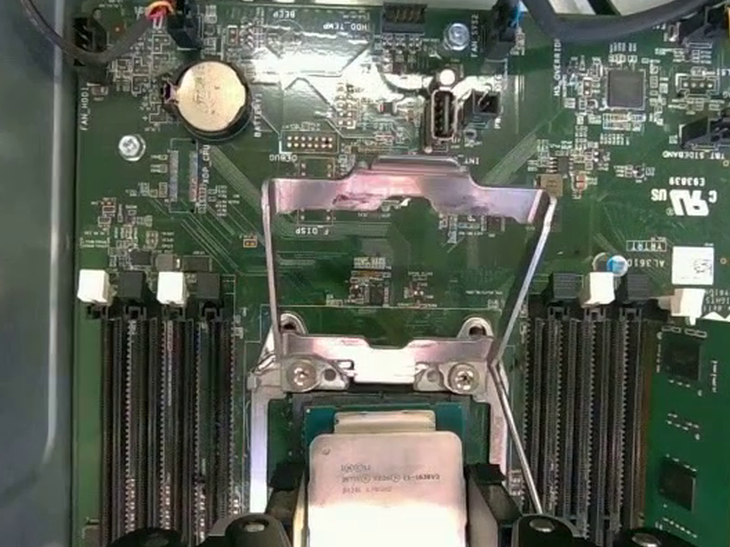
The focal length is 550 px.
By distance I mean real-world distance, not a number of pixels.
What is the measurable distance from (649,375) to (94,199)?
0.169m

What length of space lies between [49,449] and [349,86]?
13.4 centimetres

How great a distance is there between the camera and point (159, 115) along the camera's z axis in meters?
0.159

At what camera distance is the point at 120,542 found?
10.3 centimetres

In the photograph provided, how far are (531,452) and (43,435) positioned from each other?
0.456 ft

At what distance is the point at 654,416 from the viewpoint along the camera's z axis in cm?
15.7

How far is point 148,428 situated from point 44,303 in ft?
0.150

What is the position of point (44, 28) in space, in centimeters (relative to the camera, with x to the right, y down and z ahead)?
(-7.7, -5.9, 13.0)

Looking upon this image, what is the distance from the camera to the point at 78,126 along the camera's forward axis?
15.7 cm

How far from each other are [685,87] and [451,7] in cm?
7.6

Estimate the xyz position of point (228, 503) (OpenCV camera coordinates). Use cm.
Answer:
(-4.0, 6.8, 16.0)

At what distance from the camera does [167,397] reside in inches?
6.20

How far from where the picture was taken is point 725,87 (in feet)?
0.548

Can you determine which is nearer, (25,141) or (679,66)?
(25,141)

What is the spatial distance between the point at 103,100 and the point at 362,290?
0.094 meters

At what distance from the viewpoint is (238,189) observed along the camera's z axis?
160mm

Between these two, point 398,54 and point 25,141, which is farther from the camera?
point 398,54

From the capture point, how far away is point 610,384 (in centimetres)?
16.3

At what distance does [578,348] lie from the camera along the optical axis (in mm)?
163

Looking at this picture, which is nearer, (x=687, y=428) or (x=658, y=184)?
(x=687, y=428)

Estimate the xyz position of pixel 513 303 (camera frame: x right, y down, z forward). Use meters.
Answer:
(0.044, 0.009, 0.164)
